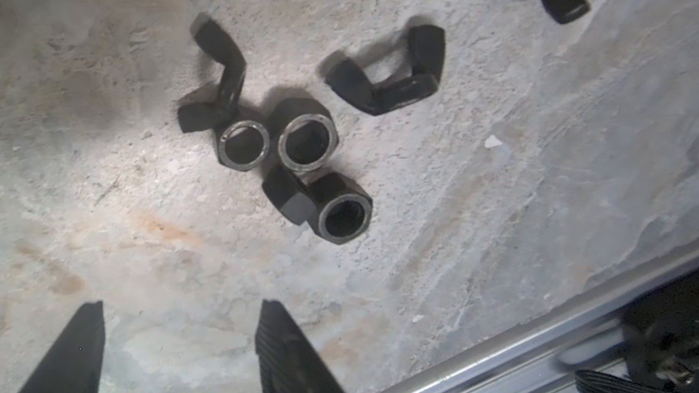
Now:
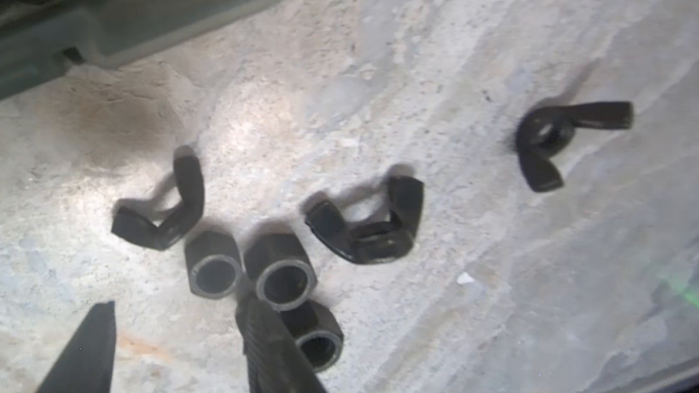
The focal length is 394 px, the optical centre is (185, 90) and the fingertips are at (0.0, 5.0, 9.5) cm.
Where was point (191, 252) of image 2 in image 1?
[217, 122]
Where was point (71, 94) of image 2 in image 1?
out of view
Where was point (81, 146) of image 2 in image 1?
[96, 12]
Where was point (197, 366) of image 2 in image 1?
[227, 251]
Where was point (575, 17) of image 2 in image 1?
out of view
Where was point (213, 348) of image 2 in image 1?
[242, 230]
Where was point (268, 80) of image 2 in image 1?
out of view
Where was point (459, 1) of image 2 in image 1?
out of view
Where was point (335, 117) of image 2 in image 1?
out of view
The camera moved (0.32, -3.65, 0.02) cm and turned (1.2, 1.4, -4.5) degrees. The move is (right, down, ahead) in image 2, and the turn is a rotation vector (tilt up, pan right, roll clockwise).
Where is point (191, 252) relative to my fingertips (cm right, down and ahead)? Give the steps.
In image 1: (217, 122)
Lens distortion: small
With the camera's turn undone = (217, 122) rotated by (-1.2, -1.4, 4.5) degrees = (204, 132)
Shift in y = 132 - 252 = -120 px
Pixels from centre = 132 - 90 = 42 px
Depth = (focal length · move down - pixels from centre · move ahead) / shift = (394 · (-3.65) - 42 · 0.02) / (-120) = (-1438.1 - 0.84) / (-120) = -1438.94 / (-120) = 12.0 cm
Right of the camera ≈ 0.2 cm
Down from the camera ≈ 4.6 cm
Offset = (right, down, depth) - fingertips = (0.2, 4.6, 12.0) - (0.0, 5.0, 9.5) = (0.2, -0.4, 2.5) cm
Would the fingertips close on that exact spot? no
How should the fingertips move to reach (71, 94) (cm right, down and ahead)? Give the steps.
In image 1: out of view, so can't triangulate
Estimated depth ≈ 11.0 cm
Right of the camera = (x - centre x) · depth / focal length = (71 - 185) · 11.0 / 394 = -3.2 cm
Down from the camera = (y - centre y) · depth / focal length = (94 - 90) · 11.0 / 394 = 0.1 cm
Offset = (right, down, depth) - fingertips = (-3.2, 0.1, 11.0) - (0.0, 5.0, 9.5) = (-3.2, -4.9, 1.5) cm
Would the fingertips close on that exact spot? no
